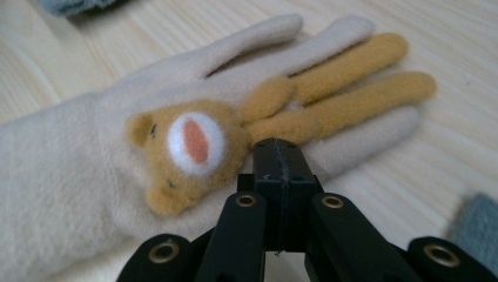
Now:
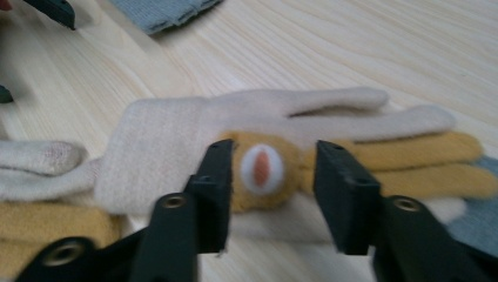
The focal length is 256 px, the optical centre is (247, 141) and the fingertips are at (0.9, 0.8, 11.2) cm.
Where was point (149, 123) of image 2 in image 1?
[23, 149]
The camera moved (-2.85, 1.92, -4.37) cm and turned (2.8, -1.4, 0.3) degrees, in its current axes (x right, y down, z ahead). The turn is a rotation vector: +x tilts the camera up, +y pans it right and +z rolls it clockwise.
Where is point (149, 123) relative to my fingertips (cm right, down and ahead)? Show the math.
Match in image 1: (23, 149)
Lens distortion: small
Corrected for the turn = (23, 149) rotated by (-2.8, 1.4, -0.3) degrees = (33, 162)
Parallax in x = 33 − 149 = -116 px
Pixels from centre = 33 − 247 = -214 px
Depth = (focal length × move right − pixels from centre × move ahead) ÷ parallax = (256 × (-2.85) − (-214) × (-4.37)) ÷ (-116) = (-729.6 − 935.18) ÷ (-116) = -1664.78 ÷ (-116) = 14.4 cm
Right of the camera = (x − centre x) × depth ÷ focal length = (149 − 247) × 14.4 ÷ 256 = -5.5 cm
Down from the camera = (y − centre y) × depth ÷ focal length = (123 − 141) × 14.4 ÷ 256 = -1.0 cm
From the fingertips = (right, down, depth) − fingertips = (-5.5, -1.0, 14.4) − (0.9, 0.8, 11.2) = (-6.4, -1.8, 3.2) cm
Would the fingertips close on that exact spot? no
